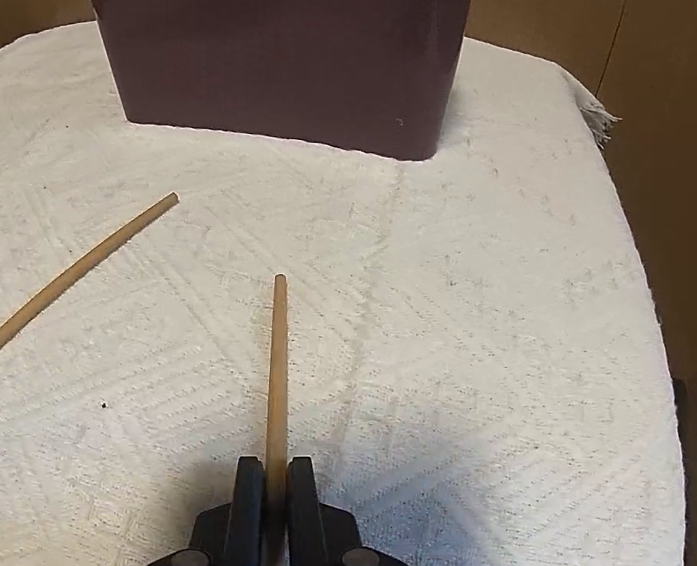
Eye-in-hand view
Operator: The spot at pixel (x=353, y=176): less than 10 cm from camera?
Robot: Nope.
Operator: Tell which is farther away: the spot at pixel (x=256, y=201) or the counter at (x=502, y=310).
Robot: The spot at pixel (x=256, y=201) sits farther back.
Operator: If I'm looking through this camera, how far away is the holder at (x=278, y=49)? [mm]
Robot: Close to 187 mm.
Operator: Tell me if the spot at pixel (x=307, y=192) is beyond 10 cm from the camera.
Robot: Yep.
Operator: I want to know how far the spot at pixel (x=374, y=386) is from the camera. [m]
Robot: I'd say 0.140 m.
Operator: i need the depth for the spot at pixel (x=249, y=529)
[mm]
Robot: It's roughly 82 mm from the lens.
